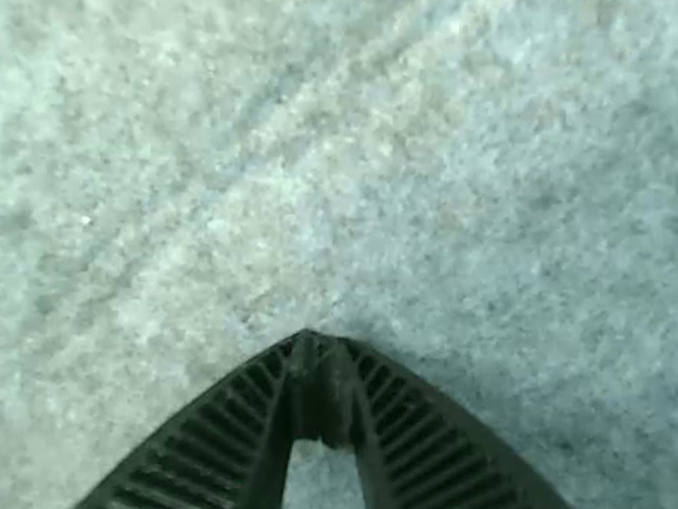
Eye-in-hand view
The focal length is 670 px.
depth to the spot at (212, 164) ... 116 mm
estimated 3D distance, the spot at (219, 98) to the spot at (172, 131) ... 10 mm
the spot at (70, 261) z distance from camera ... 123 mm
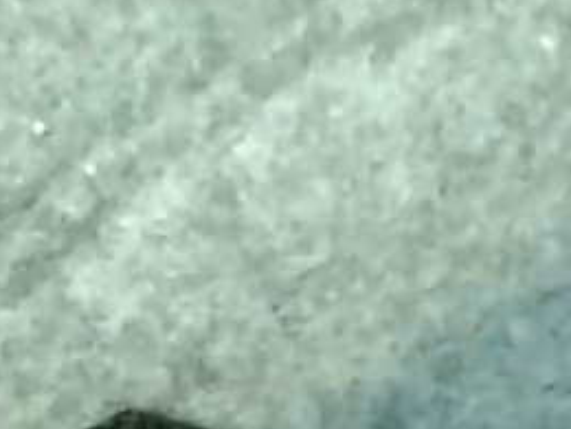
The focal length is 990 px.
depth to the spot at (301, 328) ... 110 mm
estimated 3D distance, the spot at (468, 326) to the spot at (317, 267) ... 18 mm
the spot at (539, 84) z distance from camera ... 103 mm
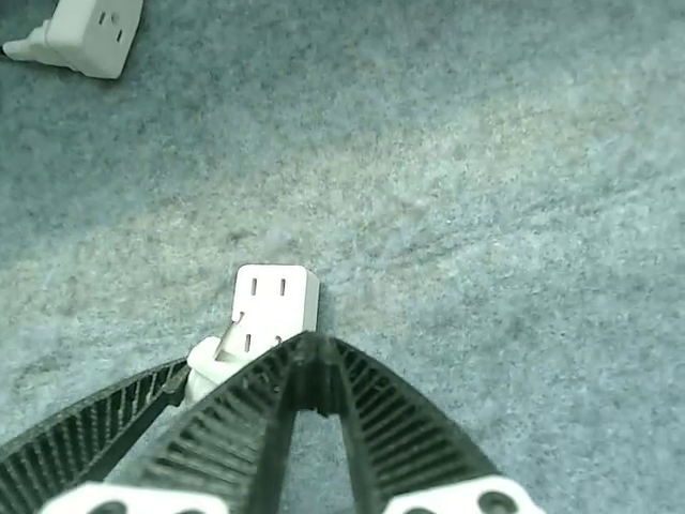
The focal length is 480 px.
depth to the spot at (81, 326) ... 214 mm
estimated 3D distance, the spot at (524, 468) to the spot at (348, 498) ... 68 mm
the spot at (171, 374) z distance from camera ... 141 mm
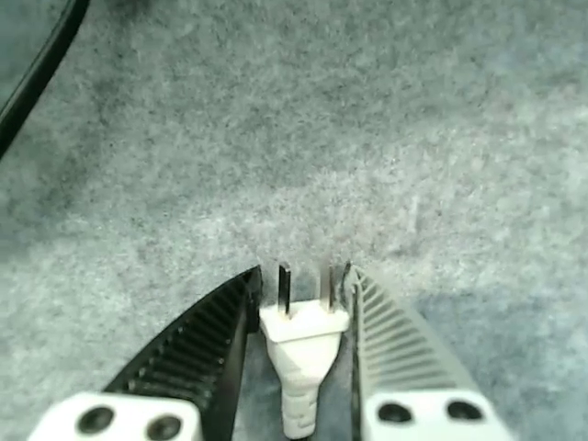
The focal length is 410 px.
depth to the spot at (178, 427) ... 70 mm
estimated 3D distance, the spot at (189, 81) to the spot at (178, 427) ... 90 mm
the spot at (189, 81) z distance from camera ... 120 mm
